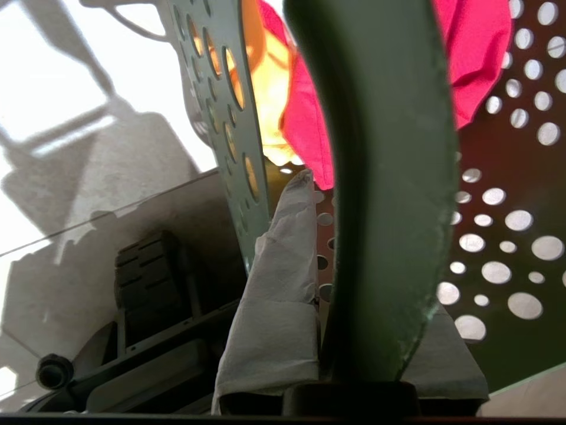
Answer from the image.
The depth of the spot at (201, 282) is 43.1 cm.
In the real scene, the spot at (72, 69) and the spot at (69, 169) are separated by 10.7 cm, point to point.
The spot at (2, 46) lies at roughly 34.5 cm from the camera.
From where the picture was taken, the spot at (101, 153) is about 42.4 cm away.
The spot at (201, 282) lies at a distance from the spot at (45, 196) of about 19.6 cm.
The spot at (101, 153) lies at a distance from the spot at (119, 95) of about 6.7 cm.
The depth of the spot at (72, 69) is 37.3 cm.
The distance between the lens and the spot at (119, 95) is 40.1 cm.
